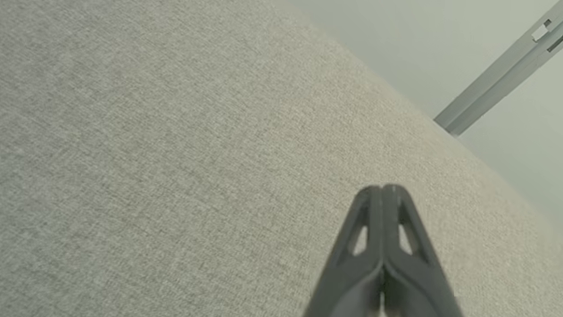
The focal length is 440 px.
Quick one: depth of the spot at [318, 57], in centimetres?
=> 38.5 centimetres
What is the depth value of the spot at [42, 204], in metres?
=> 0.188 metres
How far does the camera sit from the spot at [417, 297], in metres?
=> 0.069 metres
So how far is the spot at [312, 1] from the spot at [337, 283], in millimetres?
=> 727 millimetres
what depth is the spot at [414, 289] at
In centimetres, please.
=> 7.0 centimetres
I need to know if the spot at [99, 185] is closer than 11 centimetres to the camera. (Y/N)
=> N
